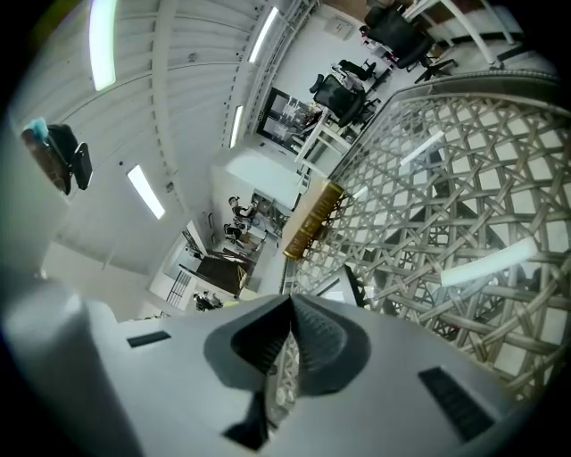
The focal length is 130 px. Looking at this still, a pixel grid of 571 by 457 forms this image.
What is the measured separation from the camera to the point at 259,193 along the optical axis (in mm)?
3639

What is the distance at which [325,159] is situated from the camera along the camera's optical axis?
11.385 ft

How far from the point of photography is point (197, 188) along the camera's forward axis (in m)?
3.374

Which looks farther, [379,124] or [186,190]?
[186,190]

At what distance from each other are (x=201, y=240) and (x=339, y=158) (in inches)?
224.26

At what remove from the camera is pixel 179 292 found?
20.475 ft

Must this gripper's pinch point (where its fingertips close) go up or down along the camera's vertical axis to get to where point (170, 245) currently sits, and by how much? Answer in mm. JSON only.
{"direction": "down", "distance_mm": 429}

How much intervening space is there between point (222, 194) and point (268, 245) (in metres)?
2.312

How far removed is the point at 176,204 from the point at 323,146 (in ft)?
16.055

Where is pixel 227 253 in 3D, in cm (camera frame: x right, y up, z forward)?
(-263.7, -110.0, 523.6)

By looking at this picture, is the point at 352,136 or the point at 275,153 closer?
the point at 352,136

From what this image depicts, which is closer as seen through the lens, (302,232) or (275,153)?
(302,232)

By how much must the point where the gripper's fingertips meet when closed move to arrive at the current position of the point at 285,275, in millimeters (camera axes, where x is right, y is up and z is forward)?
(-7, -88, 278)

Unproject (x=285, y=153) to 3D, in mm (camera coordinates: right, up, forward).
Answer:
(-216, 2841, 4830)

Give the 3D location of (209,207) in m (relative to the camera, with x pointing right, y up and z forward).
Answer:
(-3.191, 0.782, 4.791)

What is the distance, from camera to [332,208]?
30.7cm

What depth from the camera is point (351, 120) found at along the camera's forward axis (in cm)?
147.9

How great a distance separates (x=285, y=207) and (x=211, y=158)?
260.8cm

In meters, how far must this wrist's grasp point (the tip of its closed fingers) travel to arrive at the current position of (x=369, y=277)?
0.118

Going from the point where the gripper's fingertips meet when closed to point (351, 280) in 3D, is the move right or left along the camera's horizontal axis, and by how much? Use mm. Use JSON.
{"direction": "right", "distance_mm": 89}

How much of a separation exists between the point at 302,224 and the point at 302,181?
3.686 m

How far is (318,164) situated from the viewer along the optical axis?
3.879 meters

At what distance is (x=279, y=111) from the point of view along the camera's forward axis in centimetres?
391.1

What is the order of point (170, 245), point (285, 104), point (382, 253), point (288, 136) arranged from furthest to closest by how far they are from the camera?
point (288, 136), point (285, 104), point (170, 245), point (382, 253)

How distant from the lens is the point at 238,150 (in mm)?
3860

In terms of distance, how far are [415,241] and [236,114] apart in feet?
12.067

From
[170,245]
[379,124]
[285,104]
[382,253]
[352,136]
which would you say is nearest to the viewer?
[382,253]
